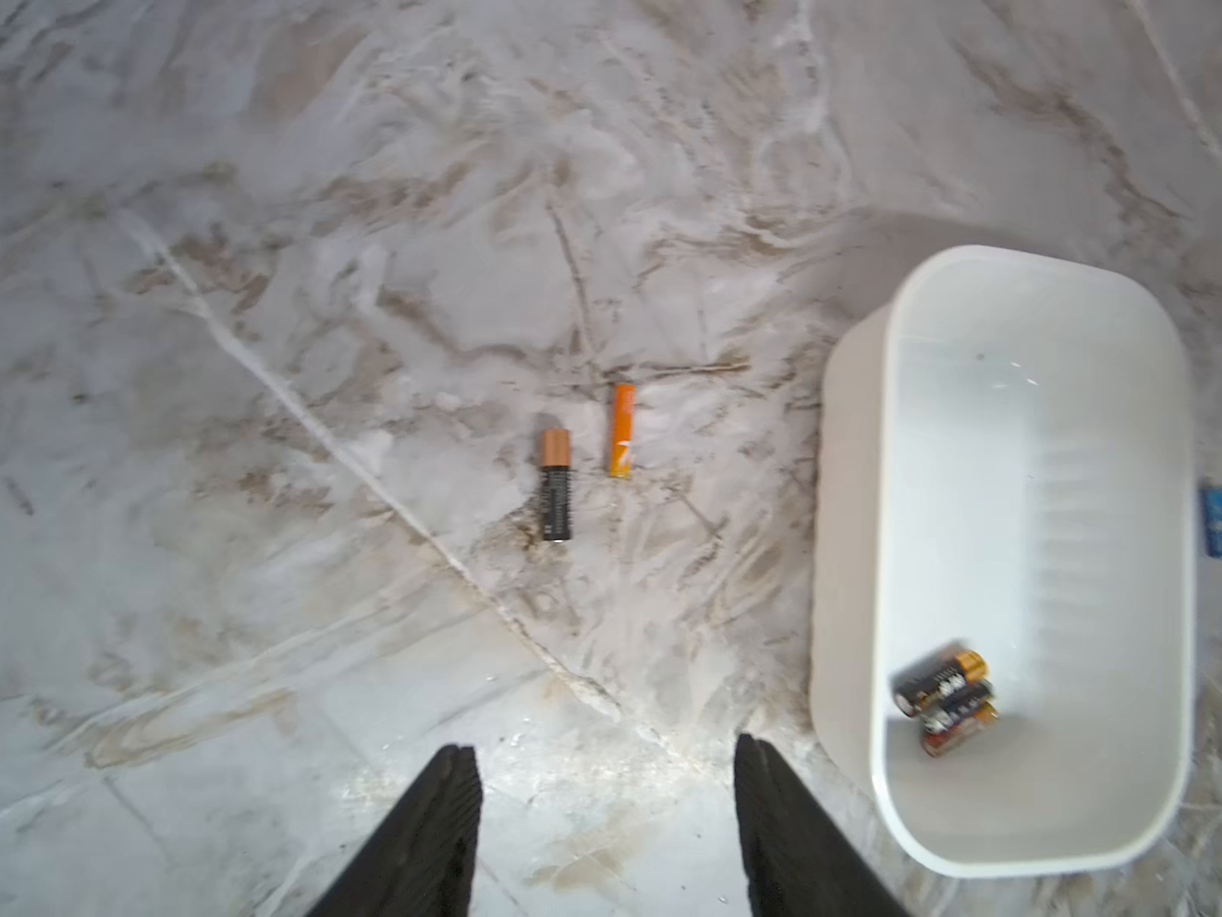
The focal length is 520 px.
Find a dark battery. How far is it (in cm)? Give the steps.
Position in the image: (941, 743)
Edge pixels: (923, 748), (997, 711)
Size in the image = √((997 − 923)² + (748 − 711)²) = 83 px
Actual size ≈ 4.5 cm
Depth = focal length × actual size ÷ size in the image = 520 × 4.5 ÷ 83 = 28.2 cm
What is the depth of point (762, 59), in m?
0.278
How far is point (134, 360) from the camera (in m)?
0.211
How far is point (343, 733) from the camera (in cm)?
22.0
